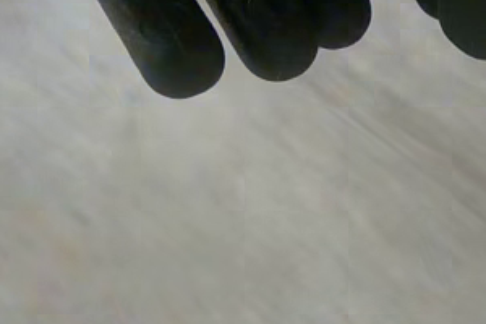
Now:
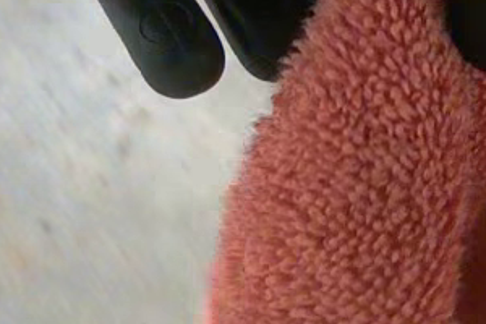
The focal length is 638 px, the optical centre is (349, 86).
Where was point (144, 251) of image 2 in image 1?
[180, 220]
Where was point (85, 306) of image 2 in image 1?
[138, 280]
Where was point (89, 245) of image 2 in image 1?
[127, 225]
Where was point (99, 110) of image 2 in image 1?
[101, 99]
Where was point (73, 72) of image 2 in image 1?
[65, 67]
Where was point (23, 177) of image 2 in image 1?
[45, 176]
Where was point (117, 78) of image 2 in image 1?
[109, 65]
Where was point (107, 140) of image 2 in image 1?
[116, 125]
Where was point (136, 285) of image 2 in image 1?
[180, 252]
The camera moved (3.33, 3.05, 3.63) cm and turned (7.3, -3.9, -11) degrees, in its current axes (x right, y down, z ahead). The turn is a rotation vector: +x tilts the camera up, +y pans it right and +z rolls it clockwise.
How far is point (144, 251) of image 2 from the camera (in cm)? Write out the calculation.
In image 1: (180, 220)
Lens distortion: small
Without the rotation = (180, 220) rotated by (-7.3, 3.9, 11) degrees = (190, 272)
Shift in x = 190 - 144 = 46 px
Pixels from centre = 190 - 349 = -159 px
Depth = (focal length * move right - pixels from centre * move ahead) / shift = (638 * 3.33 - (-159) * 3.63) / 46 = (2124.54 - (-577.17)) / 46 = 2701.71 / 46 = 58.7 cm
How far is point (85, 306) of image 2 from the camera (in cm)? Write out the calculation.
In image 1: (138, 280)
Lens distortion: small
Without the rotation = (138, 280) rotated by (-7.3, 3.9, 11) degrees = (136, 325)
Shift in x = 136 - 85 = 51 px
Pixels from centre = 136 - 349 = -213 px
Depth = (focal length * move right - pixels from centre * move ahead) / shift = (638 * 3.33 - (-213) * 3.63) / 51 = (2124.54 - (-773.19)) / 51 = 2897.73 / 51 = 56.8 cm
